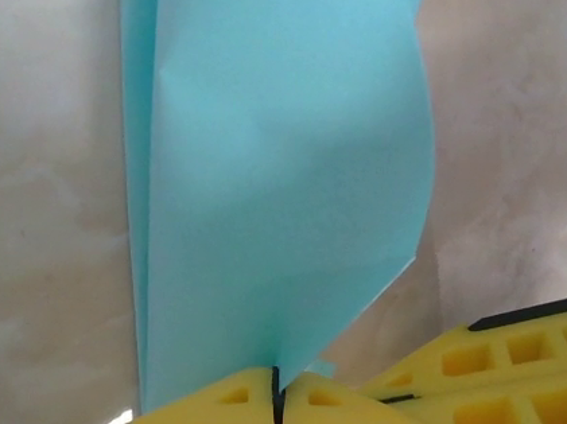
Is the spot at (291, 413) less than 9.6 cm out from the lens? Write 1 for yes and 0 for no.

1

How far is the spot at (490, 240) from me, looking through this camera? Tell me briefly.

The camera is 15.4 cm from the spot at (490, 240).

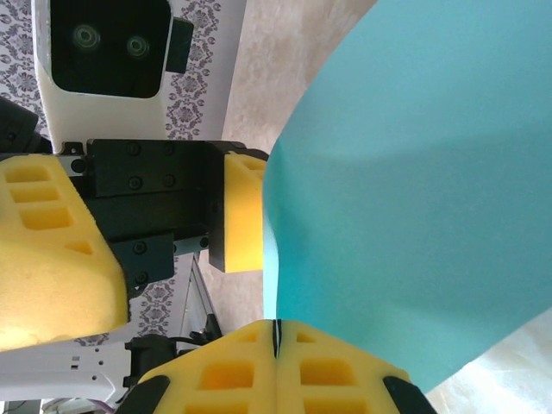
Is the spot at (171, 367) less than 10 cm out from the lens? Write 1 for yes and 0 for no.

1

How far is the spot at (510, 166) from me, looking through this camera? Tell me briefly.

The camera is 12.3 cm from the spot at (510, 166).

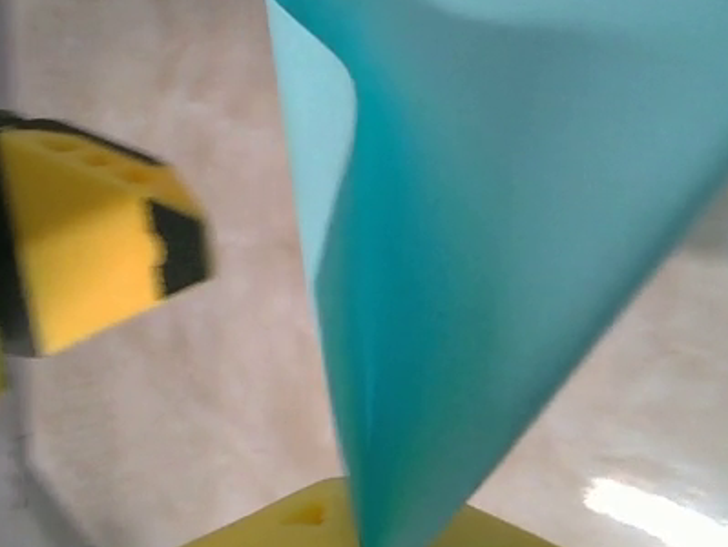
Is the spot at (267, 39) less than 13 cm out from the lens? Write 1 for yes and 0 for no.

0

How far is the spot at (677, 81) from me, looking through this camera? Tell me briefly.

The camera is 12.7 cm from the spot at (677, 81).

